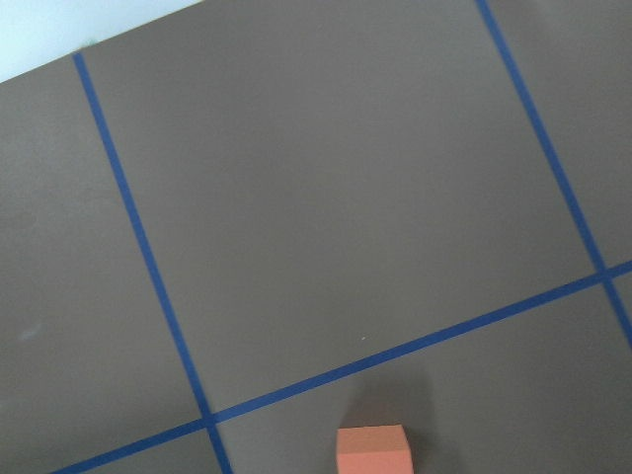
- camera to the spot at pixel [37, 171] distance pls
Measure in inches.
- 18.2 in
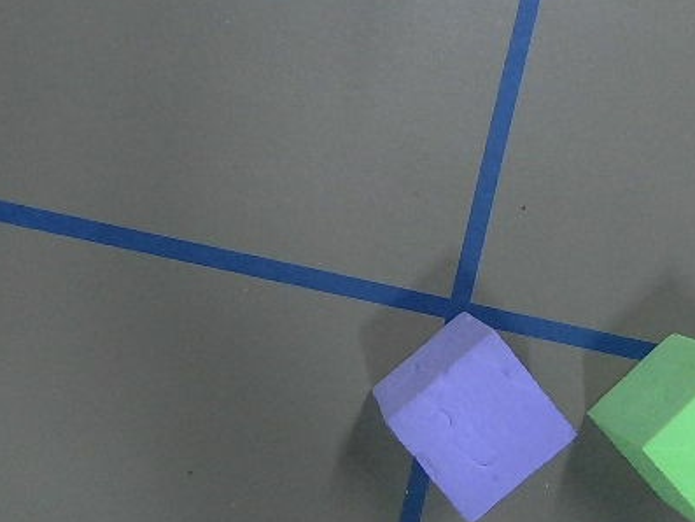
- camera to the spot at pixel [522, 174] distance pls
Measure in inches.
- 15.7 in
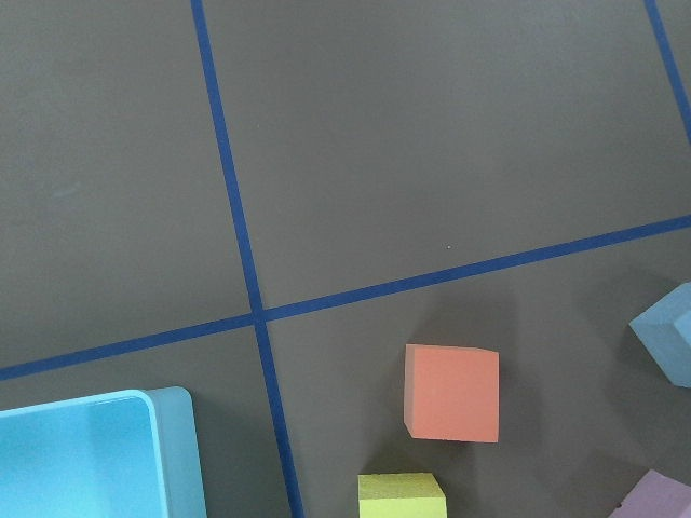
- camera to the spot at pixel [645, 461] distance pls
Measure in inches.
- 15.8 in
